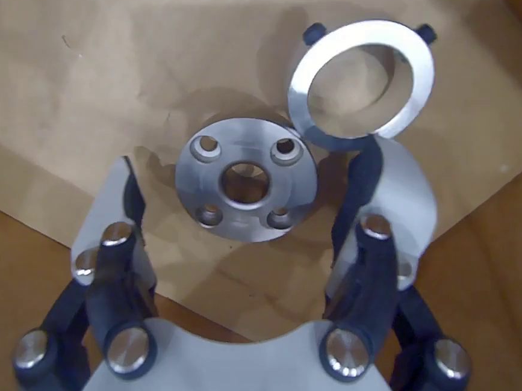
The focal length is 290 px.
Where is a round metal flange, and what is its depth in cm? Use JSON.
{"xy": [247, 177], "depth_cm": 12.7}
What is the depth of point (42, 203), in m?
0.148
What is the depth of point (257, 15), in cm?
10.5
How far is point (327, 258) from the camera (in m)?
0.155
